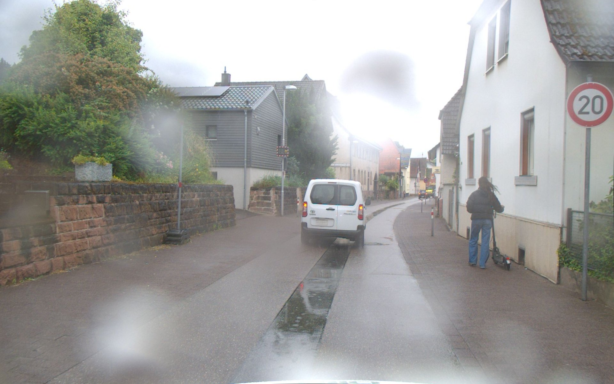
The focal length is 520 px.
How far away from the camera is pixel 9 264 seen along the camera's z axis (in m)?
7.25

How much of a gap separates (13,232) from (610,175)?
971 cm

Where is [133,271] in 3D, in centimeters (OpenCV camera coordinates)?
(-313, 139, 905)

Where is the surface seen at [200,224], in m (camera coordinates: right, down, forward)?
(-3.36, 1.02, 15.59)

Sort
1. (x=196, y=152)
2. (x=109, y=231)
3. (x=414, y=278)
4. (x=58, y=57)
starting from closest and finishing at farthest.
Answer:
(x=414, y=278)
(x=109, y=231)
(x=58, y=57)
(x=196, y=152)

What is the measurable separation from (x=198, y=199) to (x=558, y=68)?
10441 mm

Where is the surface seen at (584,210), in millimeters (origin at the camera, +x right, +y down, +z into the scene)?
(4319, 330, 8194)

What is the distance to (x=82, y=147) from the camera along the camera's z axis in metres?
11.7

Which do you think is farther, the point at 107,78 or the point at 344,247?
the point at 344,247

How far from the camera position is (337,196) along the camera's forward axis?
13.8 meters

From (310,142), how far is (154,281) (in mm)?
26865

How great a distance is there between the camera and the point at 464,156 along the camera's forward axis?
16949 millimetres

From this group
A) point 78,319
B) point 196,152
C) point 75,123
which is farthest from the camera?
point 196,152

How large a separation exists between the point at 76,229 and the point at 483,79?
1100cm

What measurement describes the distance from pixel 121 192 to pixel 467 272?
282 inches

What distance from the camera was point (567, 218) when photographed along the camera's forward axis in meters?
8.27

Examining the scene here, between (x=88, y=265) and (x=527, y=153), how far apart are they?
885cm

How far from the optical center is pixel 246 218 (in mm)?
23613

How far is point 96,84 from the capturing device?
12.7 m

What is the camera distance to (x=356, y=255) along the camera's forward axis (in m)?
13.7

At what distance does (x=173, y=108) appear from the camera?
15371 mm

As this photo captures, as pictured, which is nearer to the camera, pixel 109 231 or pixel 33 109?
pixel 109 231
